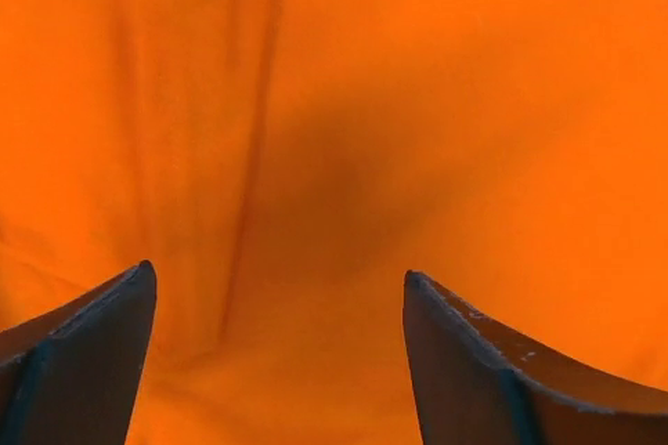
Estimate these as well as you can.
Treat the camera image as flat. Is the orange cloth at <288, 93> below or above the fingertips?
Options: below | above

above

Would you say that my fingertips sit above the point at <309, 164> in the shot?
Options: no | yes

no

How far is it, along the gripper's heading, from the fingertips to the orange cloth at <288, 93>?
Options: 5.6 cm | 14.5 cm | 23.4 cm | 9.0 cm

9.0 cm

